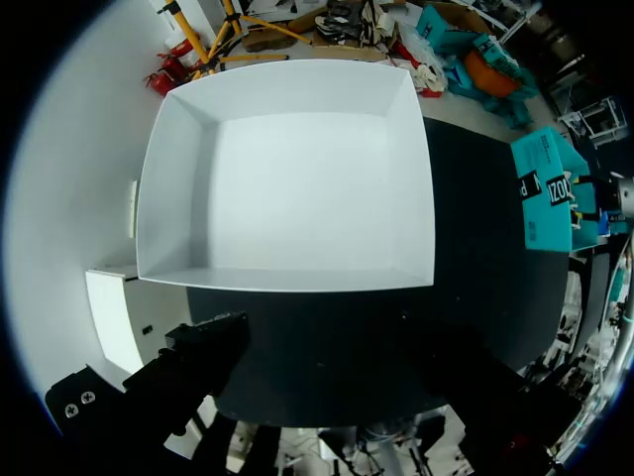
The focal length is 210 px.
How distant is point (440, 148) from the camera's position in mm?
344

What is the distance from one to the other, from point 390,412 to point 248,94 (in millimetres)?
708

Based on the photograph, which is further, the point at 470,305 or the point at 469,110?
the point at 469,110

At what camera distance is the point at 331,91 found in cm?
27.9

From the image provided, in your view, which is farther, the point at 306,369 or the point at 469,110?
the point at 469,110

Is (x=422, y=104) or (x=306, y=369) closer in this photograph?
(x=306, y=369)

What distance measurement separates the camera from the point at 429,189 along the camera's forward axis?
20.7cm

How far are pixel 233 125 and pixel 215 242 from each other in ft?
0.76

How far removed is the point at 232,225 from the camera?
342 mm

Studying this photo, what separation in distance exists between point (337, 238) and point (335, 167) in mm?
123

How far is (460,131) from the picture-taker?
34.3cm

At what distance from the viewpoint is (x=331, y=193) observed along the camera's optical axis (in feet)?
1.13

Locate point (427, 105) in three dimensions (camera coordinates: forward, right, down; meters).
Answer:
(1.028, 0.687, -0.904)

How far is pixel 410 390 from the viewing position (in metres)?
0.35

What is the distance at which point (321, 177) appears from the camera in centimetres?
34.3

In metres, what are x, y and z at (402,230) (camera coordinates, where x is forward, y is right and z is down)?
(0.295, 0.119, -0.019)

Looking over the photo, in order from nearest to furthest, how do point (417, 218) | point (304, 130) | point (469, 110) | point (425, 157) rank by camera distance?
1. point (425, 157)
2. point (417, 218)
3. point (304, 130)
4. point (469, 110)

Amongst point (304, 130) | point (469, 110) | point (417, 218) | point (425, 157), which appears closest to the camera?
point (425, 157)

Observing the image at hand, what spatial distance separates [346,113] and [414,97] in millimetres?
166

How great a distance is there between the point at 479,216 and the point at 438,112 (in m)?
1.14

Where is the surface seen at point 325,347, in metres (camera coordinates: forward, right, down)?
(0.346, 0.005, 0.188)

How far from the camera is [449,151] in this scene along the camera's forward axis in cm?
34.4

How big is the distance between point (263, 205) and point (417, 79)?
142.1cm
